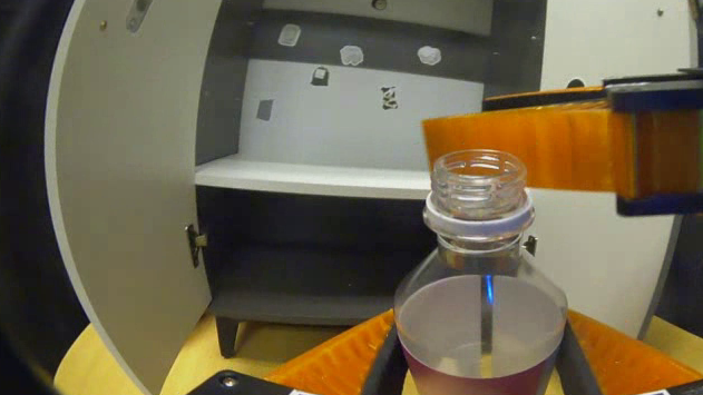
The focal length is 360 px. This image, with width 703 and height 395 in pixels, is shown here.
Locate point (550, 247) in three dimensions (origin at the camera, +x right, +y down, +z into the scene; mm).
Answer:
(236, 76, 380)

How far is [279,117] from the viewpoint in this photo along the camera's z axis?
2.199ft

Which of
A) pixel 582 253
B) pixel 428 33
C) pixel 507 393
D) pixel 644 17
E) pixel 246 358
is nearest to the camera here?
pixel 507 393

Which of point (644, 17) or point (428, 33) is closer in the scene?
point (644, 17)

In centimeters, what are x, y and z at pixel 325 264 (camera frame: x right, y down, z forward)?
(-4.8, 12.6, 59.5)

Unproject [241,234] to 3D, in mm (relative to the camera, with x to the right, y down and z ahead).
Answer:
(-215, 81, 658)

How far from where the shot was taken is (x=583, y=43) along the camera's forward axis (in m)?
0.314

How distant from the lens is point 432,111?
0.667 metres

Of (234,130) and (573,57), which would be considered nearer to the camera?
(573,57)

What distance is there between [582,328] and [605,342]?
1.3 centimetres

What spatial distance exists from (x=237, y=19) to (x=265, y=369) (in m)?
0.604

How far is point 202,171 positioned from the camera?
0.424 metres

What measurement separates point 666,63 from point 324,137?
0.580 m

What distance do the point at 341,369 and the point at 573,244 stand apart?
343mm

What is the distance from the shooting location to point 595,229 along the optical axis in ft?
0.998

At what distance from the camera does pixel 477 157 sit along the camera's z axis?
10.6cm

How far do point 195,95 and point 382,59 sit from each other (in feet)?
1.296

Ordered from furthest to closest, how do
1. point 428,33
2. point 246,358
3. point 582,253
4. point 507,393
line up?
1. point 428,33
2. point 246,358
3. point 582,253
4. point 507,393

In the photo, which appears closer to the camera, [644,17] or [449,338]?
[449,338]

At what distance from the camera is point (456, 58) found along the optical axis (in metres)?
0.641

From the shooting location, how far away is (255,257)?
0.602 metres

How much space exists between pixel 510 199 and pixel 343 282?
477 mm

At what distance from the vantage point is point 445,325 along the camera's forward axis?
0.359ft
